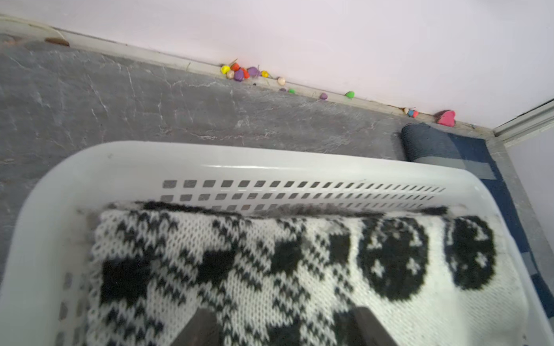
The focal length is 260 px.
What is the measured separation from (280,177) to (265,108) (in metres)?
0.161

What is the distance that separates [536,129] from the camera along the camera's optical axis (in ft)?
1.855

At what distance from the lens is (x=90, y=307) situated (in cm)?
10.2

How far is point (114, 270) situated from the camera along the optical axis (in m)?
0.104

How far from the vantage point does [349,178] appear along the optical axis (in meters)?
0.188

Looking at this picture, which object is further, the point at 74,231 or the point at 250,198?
the point at 250,198

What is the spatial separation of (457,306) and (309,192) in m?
0.141

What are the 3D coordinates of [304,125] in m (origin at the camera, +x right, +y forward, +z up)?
(0.033, 0.325, 0.055)

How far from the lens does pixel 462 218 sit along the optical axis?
221 millimetres

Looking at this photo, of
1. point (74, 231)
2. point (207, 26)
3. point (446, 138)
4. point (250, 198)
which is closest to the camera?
point (74, 231)

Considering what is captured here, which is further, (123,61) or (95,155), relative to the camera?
(123,61)

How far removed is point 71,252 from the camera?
4.11 inches

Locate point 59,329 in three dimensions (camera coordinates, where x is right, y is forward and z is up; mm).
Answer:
(-80, 98, -54)

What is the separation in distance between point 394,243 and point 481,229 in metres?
0.095

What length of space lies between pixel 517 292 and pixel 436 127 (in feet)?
1.054

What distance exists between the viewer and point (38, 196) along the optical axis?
10.3 cm

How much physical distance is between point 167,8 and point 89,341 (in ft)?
0.854

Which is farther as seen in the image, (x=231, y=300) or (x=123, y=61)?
(x=123, y=61)

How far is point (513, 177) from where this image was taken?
552 mm

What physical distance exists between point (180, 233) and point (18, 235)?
56mm

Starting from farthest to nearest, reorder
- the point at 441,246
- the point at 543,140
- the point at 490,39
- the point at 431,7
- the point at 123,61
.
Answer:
the point at 543,140, the point at 490,39, the point at 431,7, the point at 123,61, the point at 441,246

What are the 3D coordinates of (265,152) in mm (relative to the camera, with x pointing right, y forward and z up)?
(-7, 157, 12)

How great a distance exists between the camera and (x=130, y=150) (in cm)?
12.2
